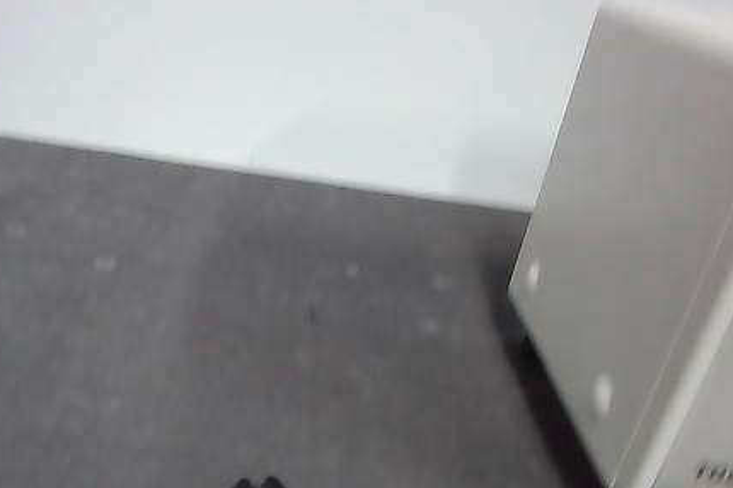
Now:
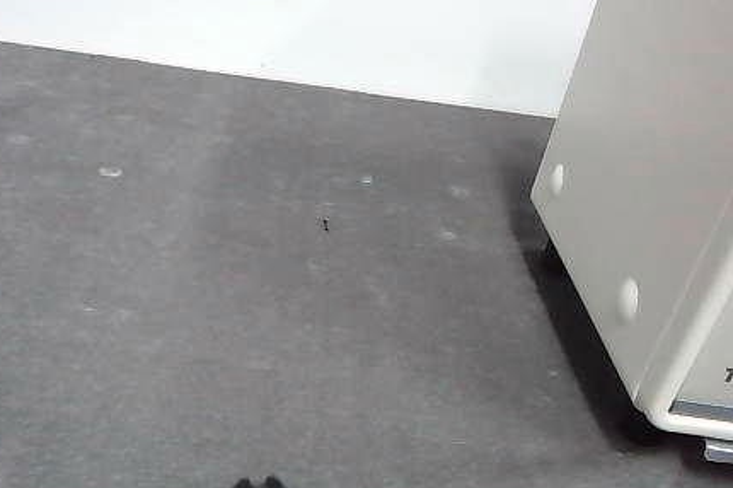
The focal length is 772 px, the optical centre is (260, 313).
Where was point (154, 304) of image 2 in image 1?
[145, 395]
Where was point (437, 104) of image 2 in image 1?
[419, 198]
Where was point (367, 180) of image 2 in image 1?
[352, 271]
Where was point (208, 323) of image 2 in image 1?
[198, 413]
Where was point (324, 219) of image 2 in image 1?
[311, 310]
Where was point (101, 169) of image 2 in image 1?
[96, 261]
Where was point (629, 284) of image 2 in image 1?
[603, 380]
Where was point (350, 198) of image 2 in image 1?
[336, 290]
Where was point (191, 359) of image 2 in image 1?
[181, 450]
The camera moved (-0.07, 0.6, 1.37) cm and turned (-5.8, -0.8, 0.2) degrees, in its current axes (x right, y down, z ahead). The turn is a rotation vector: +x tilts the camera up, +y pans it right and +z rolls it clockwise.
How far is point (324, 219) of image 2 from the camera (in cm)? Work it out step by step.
Same point in image 1: (311, 310)
Lens distortion: small
With the camera's turn undone = (311, 310) rotated by (5.8, 0.8, -0.2) degrees = (322, 231)
Disparity in y = 231 - 219 = 12 px
Pixels from centre = 231 - 313 = -82 px
Depth = (focal length * move down - pixels from centre * move ahead) / disparity = (772 * 0.6 - (-82) * 1.37) / 12 = (463.2 - (-112.34)) / 12 = 575.54 / 12 = 48.0 cm
